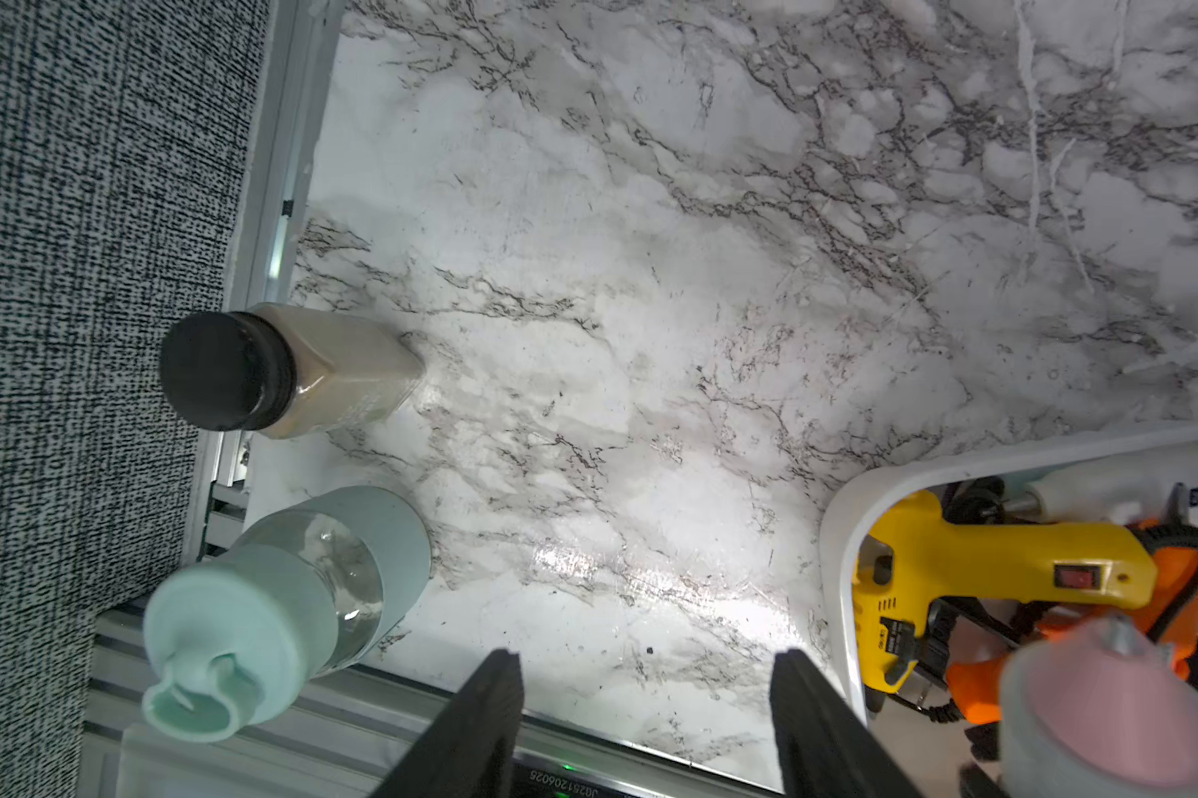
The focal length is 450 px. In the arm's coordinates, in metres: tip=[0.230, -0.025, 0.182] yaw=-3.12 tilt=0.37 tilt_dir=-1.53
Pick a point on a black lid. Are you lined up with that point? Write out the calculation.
Black lid: pixel (225, 353)
Spot straight below the gripper: (642, 474)
Gap right in the picture ≈ -0.151 m
Gap up in the picture ≈ 0.065 m
Picture right, in the arm's axes = (cos(yaw), sin(yaw)) = (cos(-3.12), sin(-3.12)) = (-1.000, -0.022)
Picture up, in the arm's axes = (-sin(yaw), cos(yaw)) = (0.022, -1.000)
Move = gap right × picture right + gap up × picture up = -0.151 × (-1.000, -0.022) + 0.065 × (0.022, -1.000) = (0.152, -0.062) m
Target = tip + move = (0.230, -0.025) + (0.152, -0.062) = (0.382, -0.087) m
Length of the move = √(0.152² + (-0.062)²) = 0.164 m
Lined up (within 0.02 m)? 0.164 ≥ 0.02, so no
